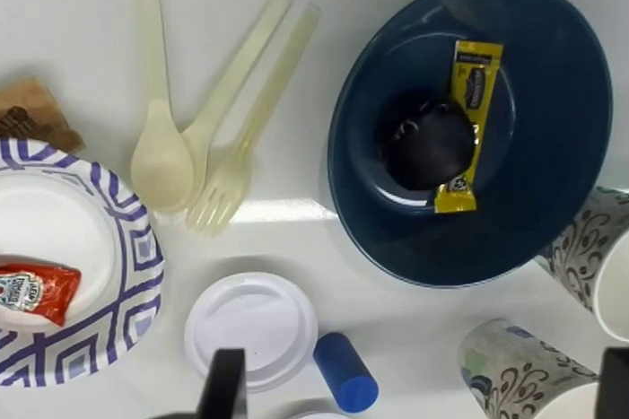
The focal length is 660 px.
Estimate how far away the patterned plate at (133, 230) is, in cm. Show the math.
Actual span ≈ 14.6 cm
Opposite edges: (18, 139), (18, 386)
Span in the image = 386 − 139 = 247 px
Distance = focal length × actual span / span in the image = 660 × 14.6 / 247 = 39.0 cm
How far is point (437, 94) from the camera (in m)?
0.400
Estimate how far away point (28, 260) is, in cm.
40.1
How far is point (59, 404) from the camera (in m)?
0.448
